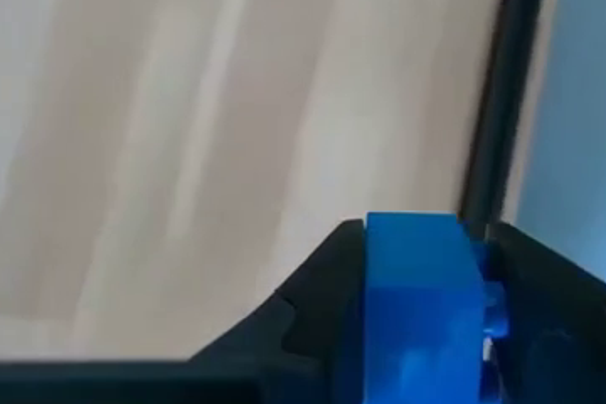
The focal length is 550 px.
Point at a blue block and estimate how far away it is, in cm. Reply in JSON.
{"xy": [423, 275], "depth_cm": 8.4}
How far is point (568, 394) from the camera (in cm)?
6.3
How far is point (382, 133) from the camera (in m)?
0.32
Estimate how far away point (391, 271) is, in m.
0.08
